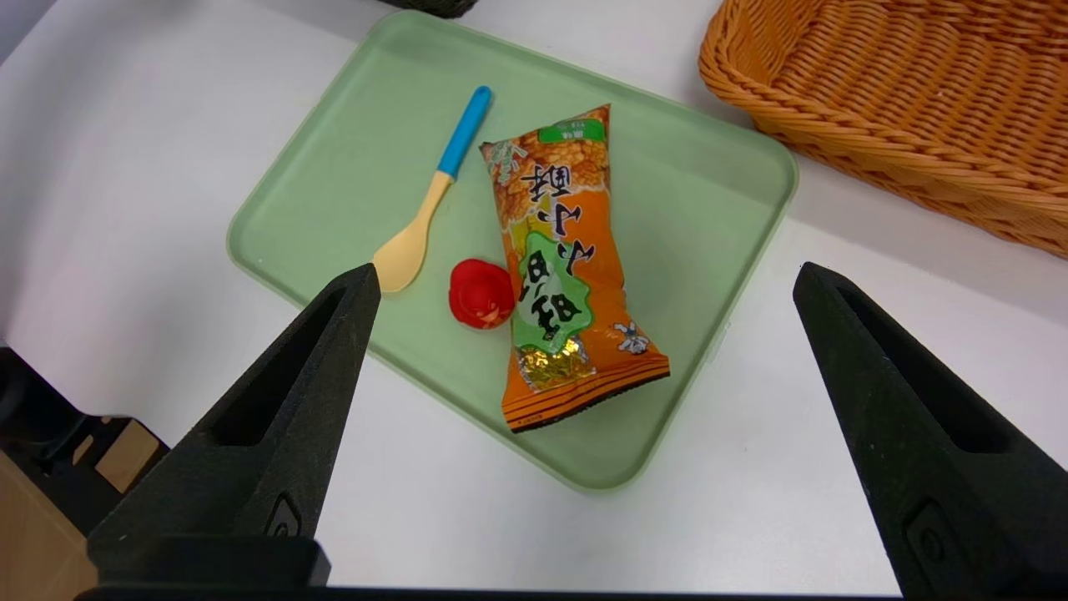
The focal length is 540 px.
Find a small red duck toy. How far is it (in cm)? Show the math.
Position in the image: (480, 285)
Edges: (481, 260), (481, 328)
Size in the image = 328 - 260 = 68 px
Actual size ≈ 4.6 cm
Depth = focal length × actual size / size in the image = 540 × 4.6 / 68 = 36.5 cm
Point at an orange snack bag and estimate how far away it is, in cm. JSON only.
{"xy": [584, 353], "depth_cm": 31.3}
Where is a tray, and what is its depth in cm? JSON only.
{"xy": [702, 174], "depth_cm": 38.4}
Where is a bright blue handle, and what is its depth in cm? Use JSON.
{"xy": [476, 109], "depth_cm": 42.2}
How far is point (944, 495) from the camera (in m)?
0.070
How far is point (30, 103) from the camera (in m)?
0.573
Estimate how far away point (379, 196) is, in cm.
43.7
